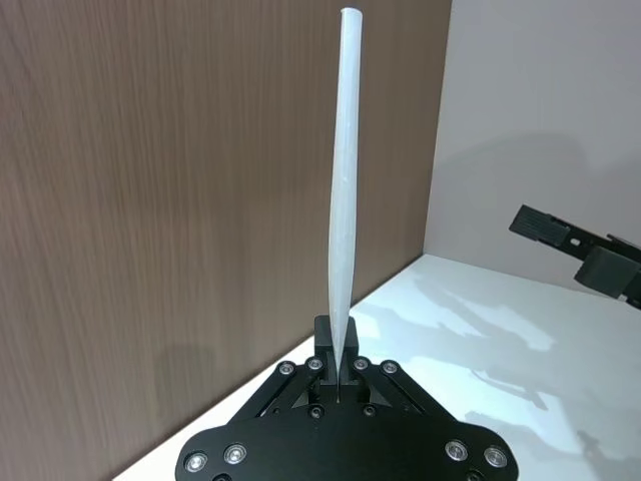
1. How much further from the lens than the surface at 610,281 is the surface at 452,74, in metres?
approximately 0.535 m
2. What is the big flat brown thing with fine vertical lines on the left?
A wood-grain wall or panel
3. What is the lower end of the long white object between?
The black gripper's jaws
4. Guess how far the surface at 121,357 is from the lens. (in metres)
approximately 0.302 m
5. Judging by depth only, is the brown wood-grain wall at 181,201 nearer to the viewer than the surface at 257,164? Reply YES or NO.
YES
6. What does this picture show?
A black robot gripper holds a long, thin white object upright over a white surface, with a brown wood-grain panel behind it and another black mechanical part at the right.
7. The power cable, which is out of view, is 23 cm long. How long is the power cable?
23 cm
